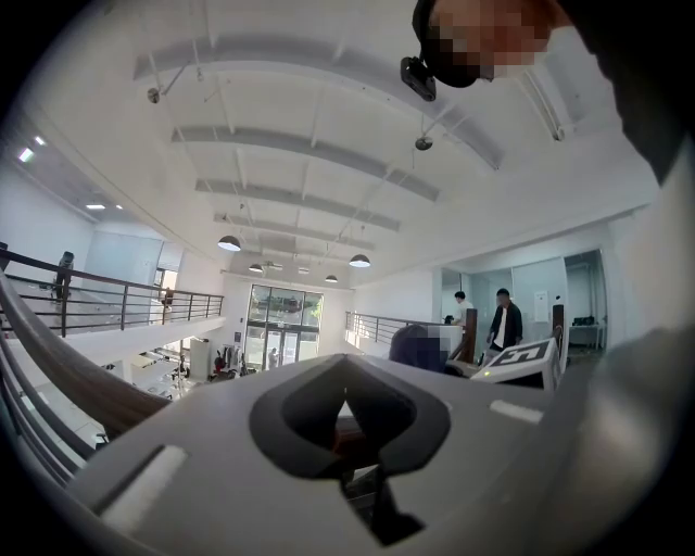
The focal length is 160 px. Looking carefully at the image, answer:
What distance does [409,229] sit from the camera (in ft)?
10.481

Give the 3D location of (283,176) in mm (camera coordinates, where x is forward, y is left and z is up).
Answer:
(2425, 1034, 1705)

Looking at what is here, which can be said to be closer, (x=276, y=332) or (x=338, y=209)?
(x=338, y=209)

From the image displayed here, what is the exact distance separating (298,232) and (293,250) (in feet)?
3.565

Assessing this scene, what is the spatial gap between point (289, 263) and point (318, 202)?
2.892m

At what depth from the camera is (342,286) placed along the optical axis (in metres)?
5.854

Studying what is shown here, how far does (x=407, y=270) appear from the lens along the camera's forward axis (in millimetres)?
3164

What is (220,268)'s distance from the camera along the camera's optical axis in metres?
4.506

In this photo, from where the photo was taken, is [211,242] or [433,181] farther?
[211,242]

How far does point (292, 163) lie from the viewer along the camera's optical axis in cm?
216.1

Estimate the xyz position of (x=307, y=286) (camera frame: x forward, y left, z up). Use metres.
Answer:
(5.493, 1.274, -0.300)

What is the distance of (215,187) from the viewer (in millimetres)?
2399

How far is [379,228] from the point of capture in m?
3.656

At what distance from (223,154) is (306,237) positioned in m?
2.496

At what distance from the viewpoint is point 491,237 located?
164.8 centimetres

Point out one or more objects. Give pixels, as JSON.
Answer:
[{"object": "handrail", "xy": [76, 381]}]

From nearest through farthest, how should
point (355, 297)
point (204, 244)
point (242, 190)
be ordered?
point (242, 190), point (204, 244), point (355, 297)

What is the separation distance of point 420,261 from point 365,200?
1509 mm
